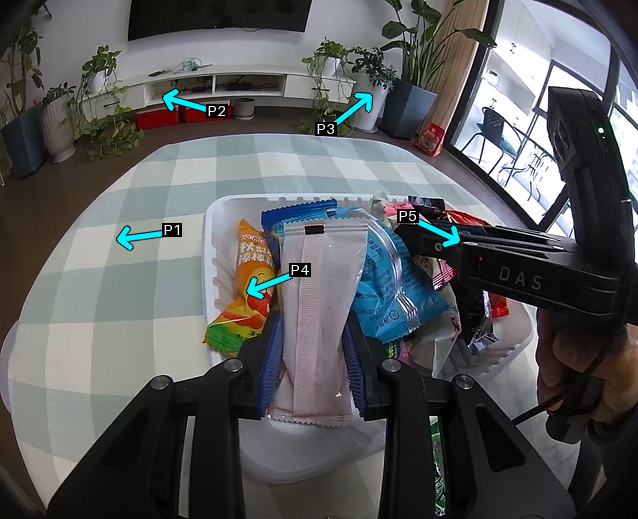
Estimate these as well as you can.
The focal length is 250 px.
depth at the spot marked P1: 18.2 cm
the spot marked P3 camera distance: 161.0 cm
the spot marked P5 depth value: 12.9 cm
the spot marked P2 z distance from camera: 126.2 cm
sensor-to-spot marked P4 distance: 13.8 cm
